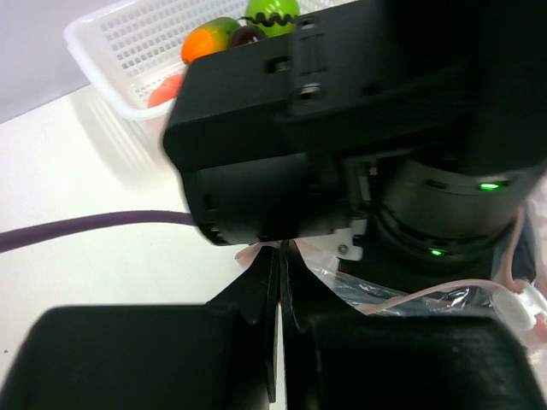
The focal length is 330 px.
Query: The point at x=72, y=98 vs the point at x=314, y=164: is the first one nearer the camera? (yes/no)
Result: No
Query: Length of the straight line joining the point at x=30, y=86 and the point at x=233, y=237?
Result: 22.7 in
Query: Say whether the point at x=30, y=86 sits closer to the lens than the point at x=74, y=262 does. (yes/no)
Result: No
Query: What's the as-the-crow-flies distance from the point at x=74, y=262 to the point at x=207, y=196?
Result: 12.5 in
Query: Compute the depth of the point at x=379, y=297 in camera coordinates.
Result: 7.2 in
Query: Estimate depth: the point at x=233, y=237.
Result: 4.7 in
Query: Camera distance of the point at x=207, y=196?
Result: 4.3 in
